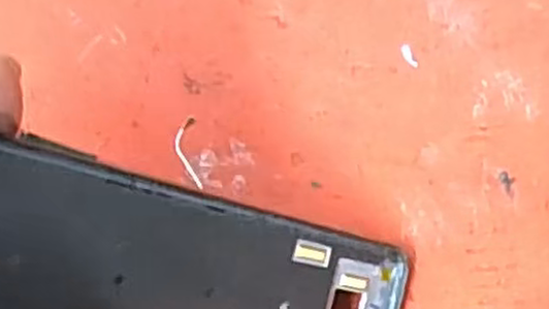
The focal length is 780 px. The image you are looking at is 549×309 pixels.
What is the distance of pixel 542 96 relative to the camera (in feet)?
0.646

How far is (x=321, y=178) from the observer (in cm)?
20.1

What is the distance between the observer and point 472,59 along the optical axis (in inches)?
7.88

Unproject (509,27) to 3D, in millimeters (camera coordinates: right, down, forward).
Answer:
(62, -33, 200)

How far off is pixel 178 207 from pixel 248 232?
0.018 m

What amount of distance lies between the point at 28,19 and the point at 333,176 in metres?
0.093

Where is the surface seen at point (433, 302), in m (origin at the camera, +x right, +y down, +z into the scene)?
(0.040, 0.037, 0.193)

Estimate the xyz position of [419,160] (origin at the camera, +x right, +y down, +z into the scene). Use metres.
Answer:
(0.038, 0.002, 0.198)

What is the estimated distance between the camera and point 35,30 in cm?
21.6

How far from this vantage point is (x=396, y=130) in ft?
0.657

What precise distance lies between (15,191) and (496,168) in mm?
119

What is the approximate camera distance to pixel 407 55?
0.202 metres

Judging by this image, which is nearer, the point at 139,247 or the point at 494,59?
the point at 139,247

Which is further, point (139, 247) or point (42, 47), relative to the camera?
point (42, 47)

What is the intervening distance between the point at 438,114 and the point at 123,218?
9.2cm

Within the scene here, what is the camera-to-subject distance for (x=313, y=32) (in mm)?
207

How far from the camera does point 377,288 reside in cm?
18.6

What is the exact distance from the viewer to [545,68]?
0.649 ft

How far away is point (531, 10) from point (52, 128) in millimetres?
130

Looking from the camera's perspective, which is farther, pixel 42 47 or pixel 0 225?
pixel 42 47

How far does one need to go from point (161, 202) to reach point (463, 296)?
0.283ft
